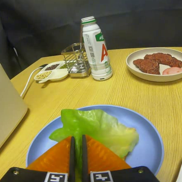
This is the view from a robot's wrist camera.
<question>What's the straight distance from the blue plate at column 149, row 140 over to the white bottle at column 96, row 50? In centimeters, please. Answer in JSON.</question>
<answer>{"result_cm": 27.4}</answer>
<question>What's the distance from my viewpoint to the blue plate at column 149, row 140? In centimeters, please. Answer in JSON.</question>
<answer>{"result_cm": 15.9}</answer>
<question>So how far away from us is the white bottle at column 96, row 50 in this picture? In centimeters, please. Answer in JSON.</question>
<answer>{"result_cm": 34.0}</answer>
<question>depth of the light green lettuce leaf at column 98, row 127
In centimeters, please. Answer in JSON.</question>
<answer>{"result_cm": 15.5}</answer>
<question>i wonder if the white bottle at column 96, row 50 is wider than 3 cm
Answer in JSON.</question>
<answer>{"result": true}</answer>
